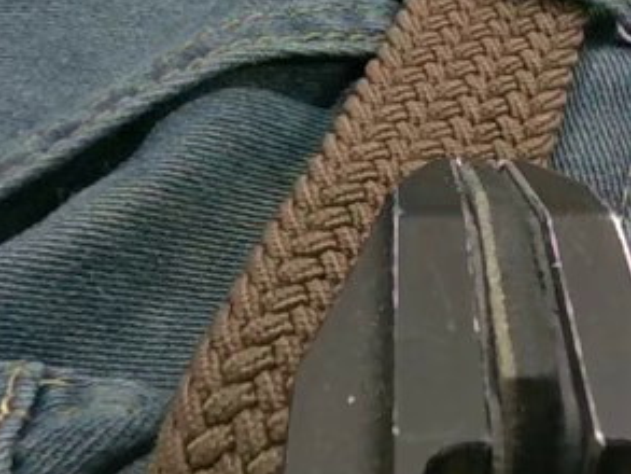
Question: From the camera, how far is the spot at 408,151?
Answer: 0.108 metres.

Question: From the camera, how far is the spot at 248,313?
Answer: 0.093 metres.

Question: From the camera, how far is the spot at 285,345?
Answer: 0.090 metres.

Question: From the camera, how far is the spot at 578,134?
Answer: 0.127 metres.

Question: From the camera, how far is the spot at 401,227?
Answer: 0.070 metres.

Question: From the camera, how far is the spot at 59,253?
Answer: 0.117 metres.

